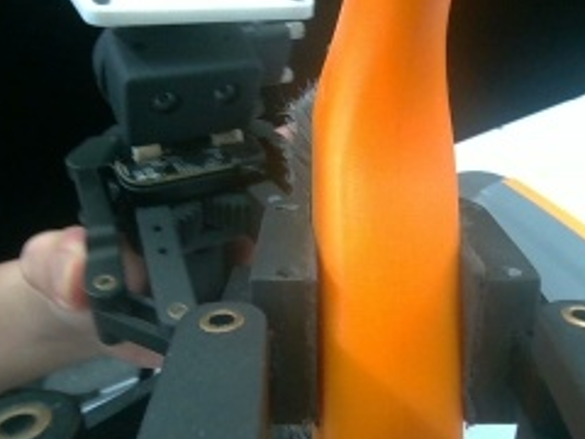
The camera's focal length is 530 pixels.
Checking: how far is the surface at 15,76 from my camera right now?
(A) 155.2 cm
(B) 292.8 cm
(C) 43.6 cm
(D) 82.2 cm
-> (D) 82.2 cm
What distance is the surface at 218,320 from the camera at?
(A) 22.7 cm
(B) 4.0 cm
(C) 7.1 cm
(D) 12.7 cm
-> (C) 7.1 cm
What's the distance from my viewpoint to the surface at 23,340?
(A) 44.3 cm
(B) 29.6 cm
(C) 13.3 cm
(D) 19.8 cm
-> (B) 29.6 cm
Guess how far the surface at 364,369 is from the lens.
(A) 12.8 cm
(B) 4.5 cm
(C) 7.6 cm
-> (C) 7.6 cm
